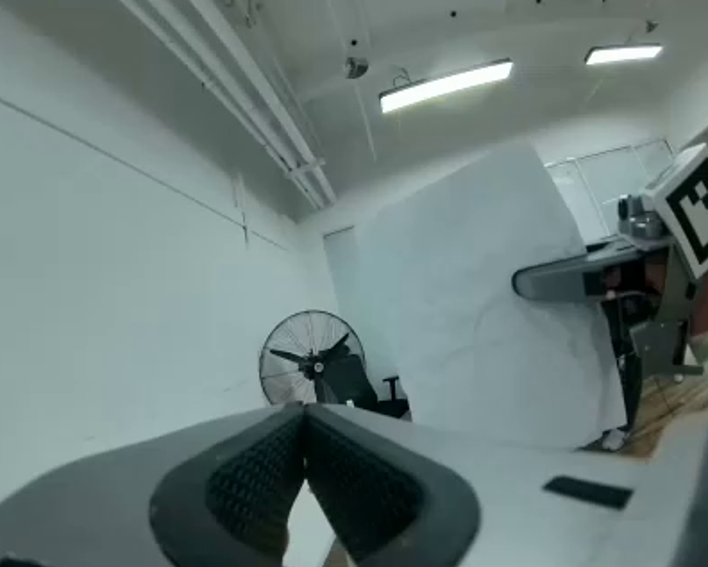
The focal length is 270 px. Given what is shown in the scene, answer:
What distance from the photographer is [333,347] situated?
6.178 ft

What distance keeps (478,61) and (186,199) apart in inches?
132.93

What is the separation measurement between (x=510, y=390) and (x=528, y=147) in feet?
0.73

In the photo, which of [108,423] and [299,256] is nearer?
[108,423]

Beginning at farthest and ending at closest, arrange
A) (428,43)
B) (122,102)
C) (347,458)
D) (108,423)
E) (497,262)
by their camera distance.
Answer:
(428,43) > (122,102) > (108,423) > (497,262) > (347,458)

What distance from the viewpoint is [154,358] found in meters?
0.86

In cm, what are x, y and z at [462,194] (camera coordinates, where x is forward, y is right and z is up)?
(24.7, 10.5, 8.3)

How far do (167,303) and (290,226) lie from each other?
7.214ft

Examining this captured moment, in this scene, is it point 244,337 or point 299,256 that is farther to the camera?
point 299,256

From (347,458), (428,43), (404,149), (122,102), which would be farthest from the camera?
(404,149)

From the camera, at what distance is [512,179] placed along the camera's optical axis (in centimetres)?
22.9

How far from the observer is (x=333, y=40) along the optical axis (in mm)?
2066

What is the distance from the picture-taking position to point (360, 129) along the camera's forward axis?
3.23 metres

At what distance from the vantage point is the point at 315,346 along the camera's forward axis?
188.2cm

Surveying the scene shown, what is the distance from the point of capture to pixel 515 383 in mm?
228

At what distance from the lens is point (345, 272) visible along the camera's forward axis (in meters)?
3.15

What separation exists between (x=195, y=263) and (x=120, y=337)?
1.986 feet

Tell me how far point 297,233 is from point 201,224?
187.2cm

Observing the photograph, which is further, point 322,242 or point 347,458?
point 322,242

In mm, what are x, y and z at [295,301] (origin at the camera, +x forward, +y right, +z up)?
(2576, -559, -178)

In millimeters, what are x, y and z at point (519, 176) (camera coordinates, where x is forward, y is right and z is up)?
(227, 155, 95)

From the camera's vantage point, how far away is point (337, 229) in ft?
10.36

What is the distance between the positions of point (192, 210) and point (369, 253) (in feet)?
4.68
